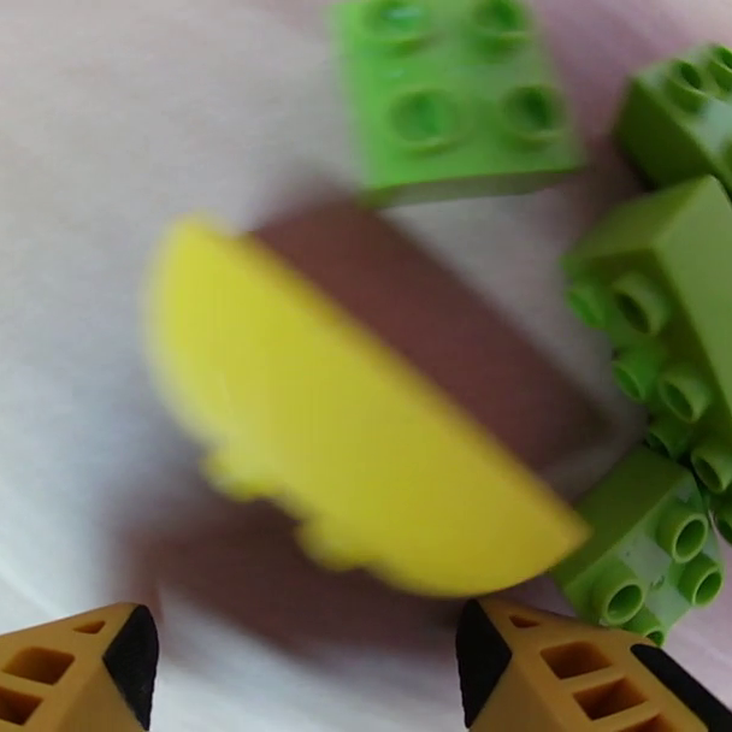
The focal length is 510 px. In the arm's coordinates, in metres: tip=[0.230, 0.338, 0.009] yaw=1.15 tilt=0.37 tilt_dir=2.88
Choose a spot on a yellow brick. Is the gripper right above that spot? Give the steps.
Yellow brick: pixel (332, 446)
Going straight down, the gripper lands at: (311, 619)
Gap right in the picture ≈ 0.004 m
Gap up in the picture ≈ 0.045 m
Picture right, in the arm's axes = (cos(yaw), sin(yaw)) = (cos(1.15), sin(1.15)) = (0.408, 0.913)
Picture up, in the arm's axes = (-sin(yaw), cos(yaw)) = (-0.913, 0.408)
Move = gap right * picture right + gap up * picture up = 0.004 * (0.408, 0.913) + 0.045 * (-0.913, 0.408) = (-0.039, 0.022) m
Target = tip + move = (0.230, 0.338) + (-0.039, 0.022) = (0.191, 0.360) m
Distance to move = sqrt((-0.039)^2 + 0.022^2) = 0.045 m
Lined up (within 0.02 m)? 0.045 >= 0.02, so no
